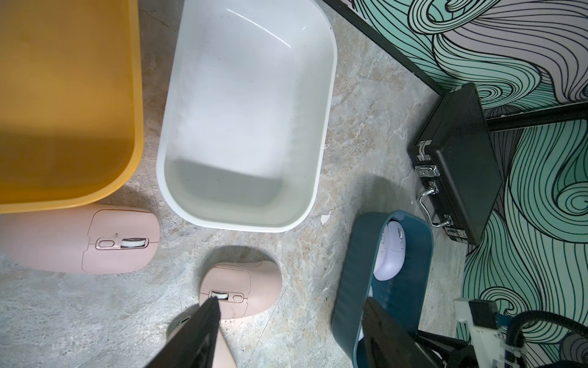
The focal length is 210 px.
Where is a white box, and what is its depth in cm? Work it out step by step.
Position in the image: (238, 224)
Edges: (166, 99), (327, 124)
Size in pixels = sqrt((327 - 166)**2 + (124 - 99)**2) = 163 px
Physical size ~ 16.4 cm
Distance = focal length * physical size / size in pixels = 210 * 16.4 / 163 = 21.1 cm
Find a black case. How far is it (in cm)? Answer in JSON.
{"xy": [461, 165], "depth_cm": 42.3}
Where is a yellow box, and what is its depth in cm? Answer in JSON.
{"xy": [63, 127], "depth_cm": 18.1}
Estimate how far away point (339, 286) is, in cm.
35.7
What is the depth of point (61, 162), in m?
0.182
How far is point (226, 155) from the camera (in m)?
0.253
